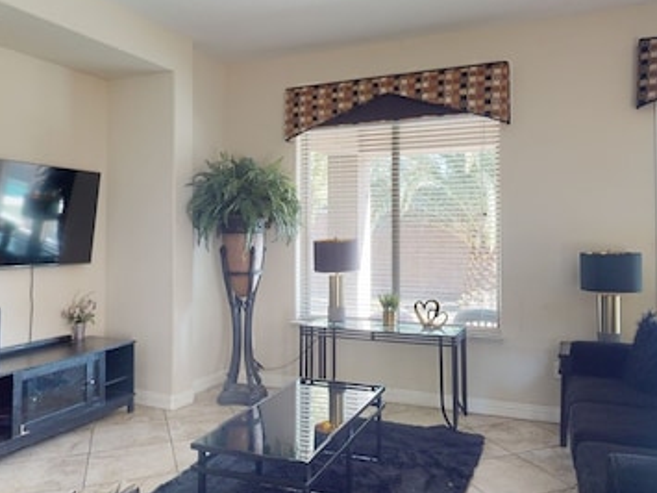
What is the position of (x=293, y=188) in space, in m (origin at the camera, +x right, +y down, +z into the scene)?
(-0.27, -0.46, 4.33)

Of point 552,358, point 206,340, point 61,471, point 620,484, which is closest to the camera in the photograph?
point 620,484

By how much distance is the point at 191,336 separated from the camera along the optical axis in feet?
14.2

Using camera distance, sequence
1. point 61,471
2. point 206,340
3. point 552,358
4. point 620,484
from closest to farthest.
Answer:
point 620,484
point 61,471
point 552,358
point 206,340

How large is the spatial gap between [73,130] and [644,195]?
3980mm

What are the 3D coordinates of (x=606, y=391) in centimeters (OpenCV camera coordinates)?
(144, 75, 288)

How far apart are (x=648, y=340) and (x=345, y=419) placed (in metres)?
1.72

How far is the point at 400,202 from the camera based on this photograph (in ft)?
14.0

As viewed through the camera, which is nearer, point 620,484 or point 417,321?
point 620,484

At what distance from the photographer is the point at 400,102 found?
163 inches

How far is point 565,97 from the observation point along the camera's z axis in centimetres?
373

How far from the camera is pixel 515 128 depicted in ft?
12.7

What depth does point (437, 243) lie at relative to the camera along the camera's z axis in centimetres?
416

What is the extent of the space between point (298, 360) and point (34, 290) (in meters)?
2.00

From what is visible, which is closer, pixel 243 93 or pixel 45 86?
pixel 45 86

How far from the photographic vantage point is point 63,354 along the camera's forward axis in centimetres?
360

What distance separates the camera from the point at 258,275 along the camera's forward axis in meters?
4.30

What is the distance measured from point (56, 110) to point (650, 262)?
4.15 metres

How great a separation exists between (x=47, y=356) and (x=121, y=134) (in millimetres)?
1712

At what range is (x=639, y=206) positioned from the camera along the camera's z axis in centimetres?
356

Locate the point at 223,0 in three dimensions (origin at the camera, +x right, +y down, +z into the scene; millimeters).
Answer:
(-672, -1569, 3489)

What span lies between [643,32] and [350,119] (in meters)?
2.07

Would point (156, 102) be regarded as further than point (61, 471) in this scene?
Yes
